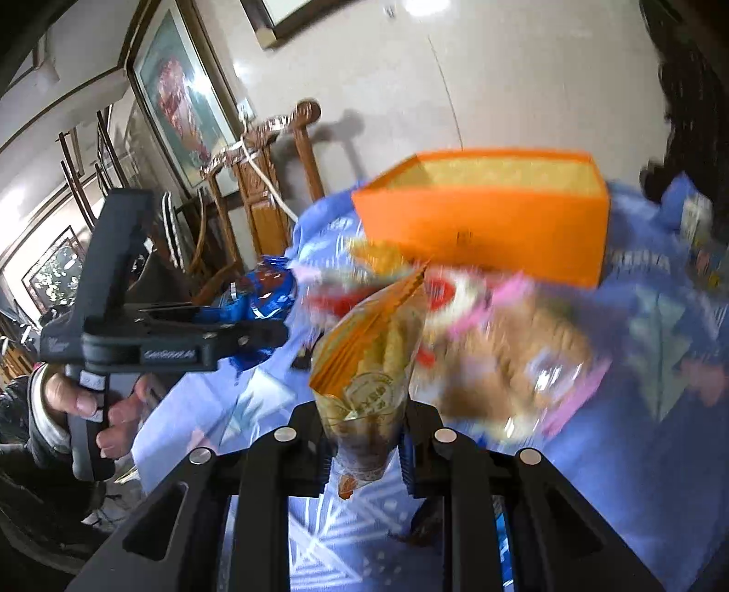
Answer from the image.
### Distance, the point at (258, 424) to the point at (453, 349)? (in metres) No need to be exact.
I get 0.22 metres.

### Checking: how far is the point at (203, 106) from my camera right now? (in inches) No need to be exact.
Maybe 32 inches.

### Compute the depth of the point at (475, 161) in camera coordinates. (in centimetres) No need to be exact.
Maybe 44 centimetres.

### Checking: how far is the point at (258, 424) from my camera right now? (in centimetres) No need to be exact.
That's 27 centimetres.

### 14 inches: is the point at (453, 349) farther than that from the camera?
no

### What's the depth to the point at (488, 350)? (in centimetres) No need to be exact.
It's 17 centimetres away.

